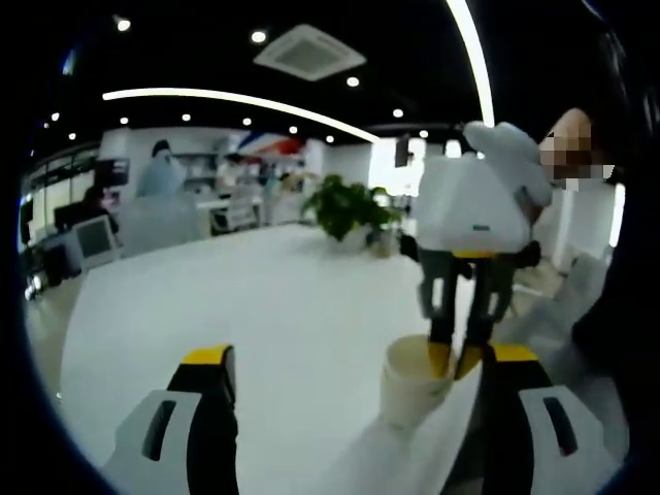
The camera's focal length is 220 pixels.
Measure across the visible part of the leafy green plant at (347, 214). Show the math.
Real span ≈ 23.7 cm
Edge pixels: (329, 235), (370, 189)
Span in the image = sqrt((370 - 329)^2 + (235 - 189)^2) = 62 px
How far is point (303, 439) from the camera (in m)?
0.183
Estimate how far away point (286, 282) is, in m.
0.590
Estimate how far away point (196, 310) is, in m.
0.390
